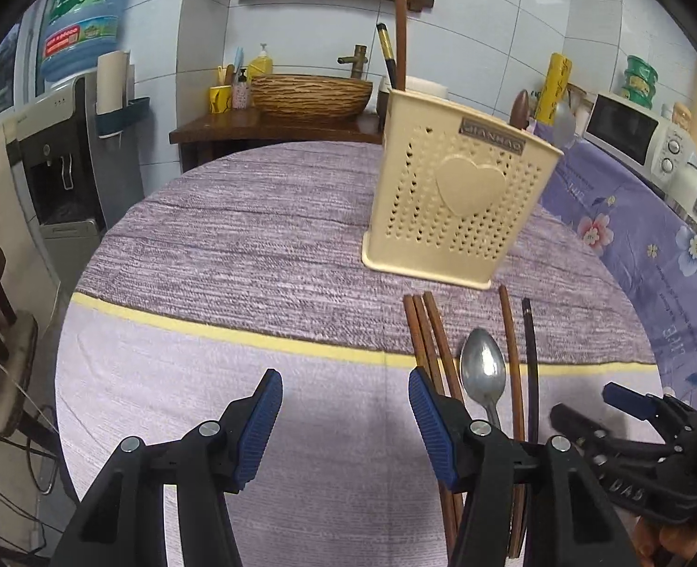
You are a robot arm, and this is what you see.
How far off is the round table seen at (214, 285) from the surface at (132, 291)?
8.0 centimeters

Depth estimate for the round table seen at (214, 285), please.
21.7 centimeters

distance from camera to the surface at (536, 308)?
25.7 centimeters

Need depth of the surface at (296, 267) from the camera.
24.6 centimeters

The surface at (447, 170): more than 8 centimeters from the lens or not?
yes

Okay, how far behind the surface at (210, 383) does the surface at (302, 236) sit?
12.6 centimeters

